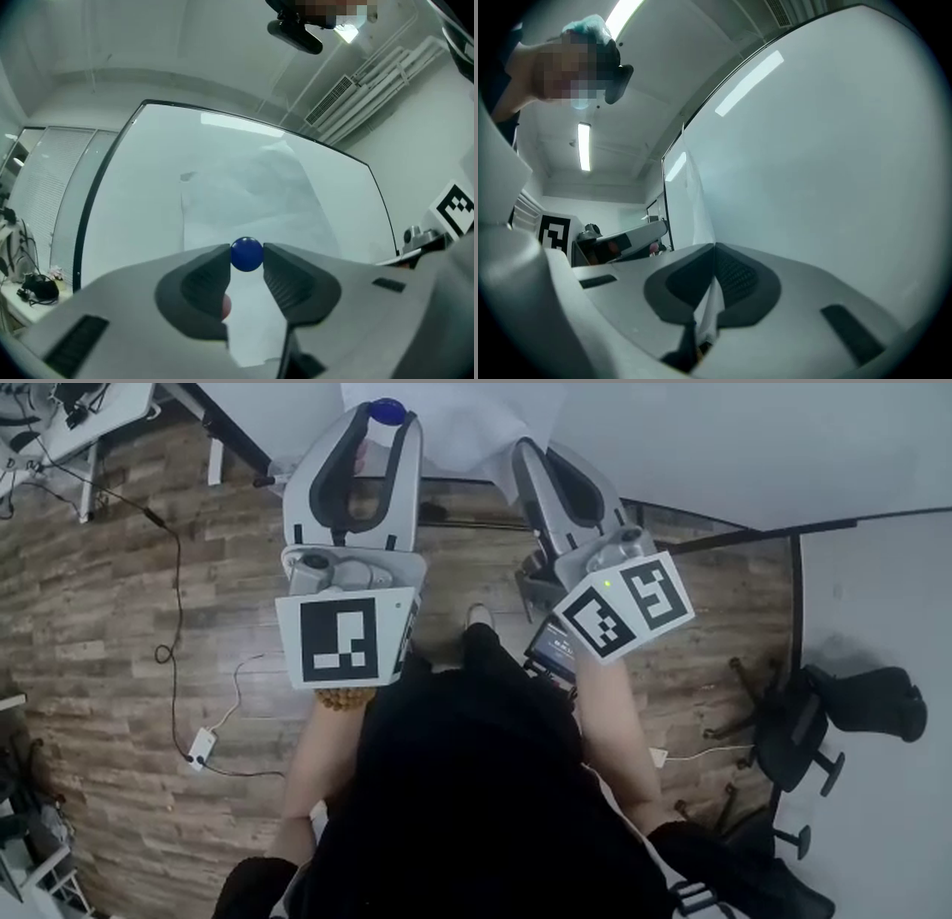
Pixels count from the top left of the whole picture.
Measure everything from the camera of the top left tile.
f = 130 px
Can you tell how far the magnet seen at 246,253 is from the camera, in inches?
4

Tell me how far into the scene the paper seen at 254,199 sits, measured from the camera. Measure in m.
0.26

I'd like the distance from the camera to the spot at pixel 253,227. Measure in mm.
236

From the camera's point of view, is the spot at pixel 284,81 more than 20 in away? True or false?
true

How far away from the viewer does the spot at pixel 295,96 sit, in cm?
163

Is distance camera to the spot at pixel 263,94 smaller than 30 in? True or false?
false

